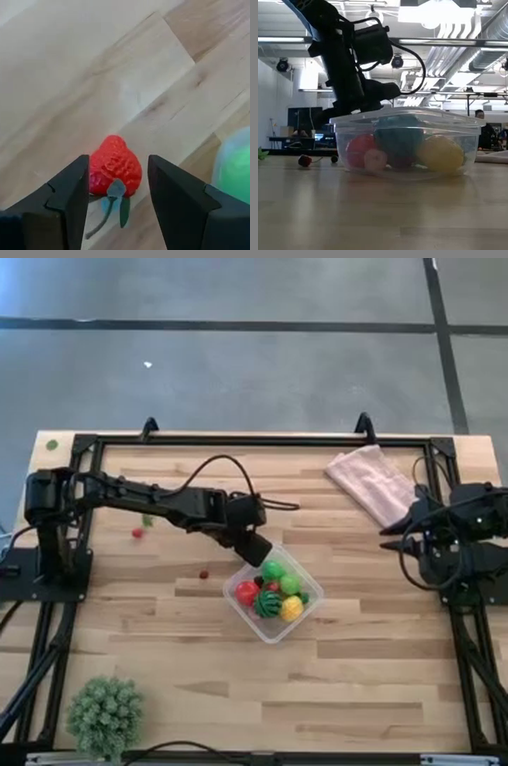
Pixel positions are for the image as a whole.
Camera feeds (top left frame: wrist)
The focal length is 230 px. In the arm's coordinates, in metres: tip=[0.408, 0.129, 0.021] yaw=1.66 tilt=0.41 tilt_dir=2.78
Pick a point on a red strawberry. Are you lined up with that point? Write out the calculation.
Red strawberry: at (115, 170)
Going straight down, the gripper lands at: (116, 162)
Offset right in the image ≈ -0.001 m
Offset up in the image ≈ -0.004 m
Image right, in the arm's axes = (cos(yaw), sin(yaw)) = (cos(1.66), sin(1.66)) = (-0.089, 0.996)
Image up, in the arm's axes = (-sin(yaw), cos(yaw)) = (-0.996, -0.089)
Move = offset right × image right + offset up × image up = -0.001 × (-0.089, 0.996) + (-0.004) × (-0.996, -0.089) = (0.004, -0.001) m
New position = tip + move = (0.408, 0.129) + (0.004, -0.001) = (0.412, 0.128) m
Length of the move = √(0.004² + (-0.001)²) = 0.004 m
Lined up (within 0.02 m)? 0.004 < 0.02, so yes
